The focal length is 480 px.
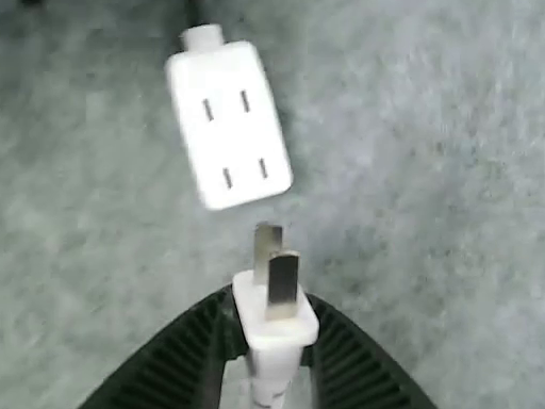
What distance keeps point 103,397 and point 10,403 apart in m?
0.11

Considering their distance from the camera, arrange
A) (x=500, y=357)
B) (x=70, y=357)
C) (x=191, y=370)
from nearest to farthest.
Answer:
(x=191, y=370) → (x=70, y=357) → (x=500, y=357)

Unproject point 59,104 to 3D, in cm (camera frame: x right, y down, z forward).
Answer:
(-6.8, -3.2, 15.9)

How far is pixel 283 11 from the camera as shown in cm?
16.7

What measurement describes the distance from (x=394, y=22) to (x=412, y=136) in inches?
1.65

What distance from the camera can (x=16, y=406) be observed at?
0.17m

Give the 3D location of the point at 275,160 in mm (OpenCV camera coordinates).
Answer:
(1, -14, 158)

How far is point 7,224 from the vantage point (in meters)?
0.16

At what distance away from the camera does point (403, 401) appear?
88 mm

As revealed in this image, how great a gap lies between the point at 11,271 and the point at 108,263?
3.0cm

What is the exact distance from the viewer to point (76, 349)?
174mm

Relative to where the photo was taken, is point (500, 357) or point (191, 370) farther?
point (500, 357)

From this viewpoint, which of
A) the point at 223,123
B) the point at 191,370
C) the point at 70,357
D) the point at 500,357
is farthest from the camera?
the point at 500,357

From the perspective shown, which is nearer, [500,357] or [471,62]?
[471,62]

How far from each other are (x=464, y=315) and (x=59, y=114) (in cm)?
17.6

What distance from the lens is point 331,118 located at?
17.7cm

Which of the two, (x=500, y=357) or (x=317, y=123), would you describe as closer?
(x=317, y=123)

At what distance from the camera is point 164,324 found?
17.9cm

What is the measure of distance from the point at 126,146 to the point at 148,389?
0.10 m

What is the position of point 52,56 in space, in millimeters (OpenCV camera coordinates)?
(-68, -46, 156)

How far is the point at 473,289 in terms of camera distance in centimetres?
20.3

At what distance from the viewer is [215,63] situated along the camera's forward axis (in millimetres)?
151

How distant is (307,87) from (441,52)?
54 millimetres
